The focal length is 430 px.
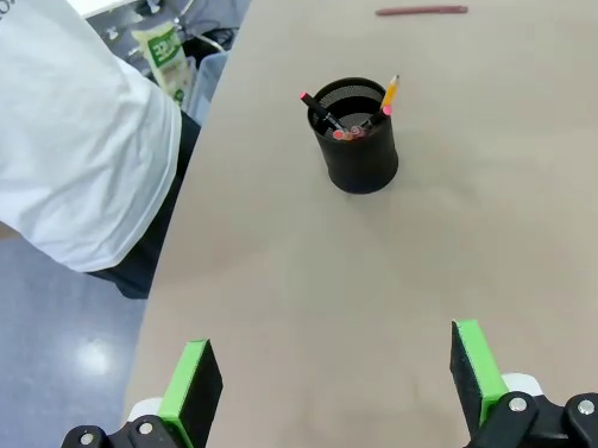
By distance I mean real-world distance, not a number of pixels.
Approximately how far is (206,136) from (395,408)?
0.423m

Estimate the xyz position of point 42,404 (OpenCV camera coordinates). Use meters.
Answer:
(-1.154, 0.796, 1.566)

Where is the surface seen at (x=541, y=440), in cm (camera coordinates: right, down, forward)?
(6.1, 5.6, 8.9)

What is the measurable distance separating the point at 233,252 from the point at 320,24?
38.5cm

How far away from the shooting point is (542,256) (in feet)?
1.275

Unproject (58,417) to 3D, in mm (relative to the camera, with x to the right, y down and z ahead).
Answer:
(-1038, 820, 1517)

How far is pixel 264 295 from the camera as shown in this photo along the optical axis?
457 mm

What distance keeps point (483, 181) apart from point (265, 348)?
29.5 cm

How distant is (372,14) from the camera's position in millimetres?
605

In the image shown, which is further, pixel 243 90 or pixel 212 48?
pixel 212 48

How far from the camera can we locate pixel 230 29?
2.135m

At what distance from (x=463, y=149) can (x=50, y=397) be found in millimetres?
1893

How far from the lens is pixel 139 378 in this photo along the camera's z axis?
45.4 centimetres

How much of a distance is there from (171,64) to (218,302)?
5.220ft

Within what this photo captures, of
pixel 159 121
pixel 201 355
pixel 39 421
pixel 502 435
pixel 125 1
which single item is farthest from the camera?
pixel 39 421

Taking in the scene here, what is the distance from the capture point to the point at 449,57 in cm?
52.9

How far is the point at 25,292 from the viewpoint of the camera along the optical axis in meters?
1.856

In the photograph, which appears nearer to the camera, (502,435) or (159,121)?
(502,435)

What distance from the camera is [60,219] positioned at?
59.3cm

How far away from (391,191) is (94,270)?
53.7 cm

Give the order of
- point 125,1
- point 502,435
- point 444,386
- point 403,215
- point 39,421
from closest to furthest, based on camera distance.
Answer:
point 502,435 < point 444,386 < point 403,215 < point 125,1 < point 39,421

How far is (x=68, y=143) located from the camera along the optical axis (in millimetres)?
542

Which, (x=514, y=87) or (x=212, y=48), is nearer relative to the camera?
(x=514, y=87)
